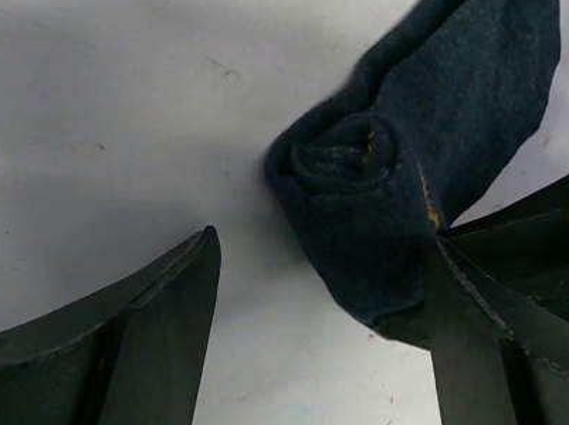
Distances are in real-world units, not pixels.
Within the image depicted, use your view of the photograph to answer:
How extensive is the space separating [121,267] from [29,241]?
2.3 centimetres

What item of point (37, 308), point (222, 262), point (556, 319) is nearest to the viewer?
point (556, 319)

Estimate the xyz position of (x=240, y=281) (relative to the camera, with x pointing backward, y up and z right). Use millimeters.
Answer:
(-171, -21, -13)

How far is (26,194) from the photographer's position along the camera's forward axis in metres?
0.129

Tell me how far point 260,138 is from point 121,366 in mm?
82

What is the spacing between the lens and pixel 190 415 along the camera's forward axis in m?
0.130

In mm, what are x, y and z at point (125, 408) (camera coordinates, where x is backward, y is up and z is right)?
(-92, -31, -25)

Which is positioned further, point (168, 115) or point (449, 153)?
point (449, 153)

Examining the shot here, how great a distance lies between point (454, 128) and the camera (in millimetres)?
177

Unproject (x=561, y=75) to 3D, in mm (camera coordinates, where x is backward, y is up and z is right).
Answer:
(-226, 59, 120)

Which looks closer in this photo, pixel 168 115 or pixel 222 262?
pixel 168 115

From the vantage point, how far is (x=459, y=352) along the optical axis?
10.4 centimetres

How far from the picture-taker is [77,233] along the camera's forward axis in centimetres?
13.8

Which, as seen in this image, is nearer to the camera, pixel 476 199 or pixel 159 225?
pixel 159 225

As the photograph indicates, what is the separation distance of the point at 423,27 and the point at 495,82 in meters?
0.035

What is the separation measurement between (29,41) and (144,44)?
24 millimetres

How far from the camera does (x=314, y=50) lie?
6.08 inches

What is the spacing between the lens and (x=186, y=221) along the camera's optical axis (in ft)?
0.502

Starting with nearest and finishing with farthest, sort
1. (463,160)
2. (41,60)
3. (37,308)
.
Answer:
(41,60) → (37,308) → (463,160)

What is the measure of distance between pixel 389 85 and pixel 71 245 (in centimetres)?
9.8

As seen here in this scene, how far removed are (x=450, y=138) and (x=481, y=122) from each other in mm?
19

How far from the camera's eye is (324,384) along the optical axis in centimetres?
21.1

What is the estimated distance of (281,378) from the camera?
197 mm
